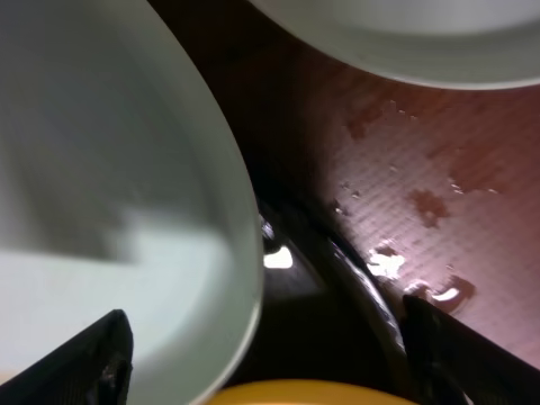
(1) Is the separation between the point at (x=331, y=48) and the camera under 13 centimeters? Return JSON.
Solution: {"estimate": true}
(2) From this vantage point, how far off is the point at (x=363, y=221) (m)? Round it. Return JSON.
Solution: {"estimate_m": 0.13}
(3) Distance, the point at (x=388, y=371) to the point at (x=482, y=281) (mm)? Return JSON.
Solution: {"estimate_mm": 51}
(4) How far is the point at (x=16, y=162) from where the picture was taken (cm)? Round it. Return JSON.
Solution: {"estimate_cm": 12}
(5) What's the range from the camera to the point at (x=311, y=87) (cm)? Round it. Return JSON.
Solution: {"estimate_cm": 12}
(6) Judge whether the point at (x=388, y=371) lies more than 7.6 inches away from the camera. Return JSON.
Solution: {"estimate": false}
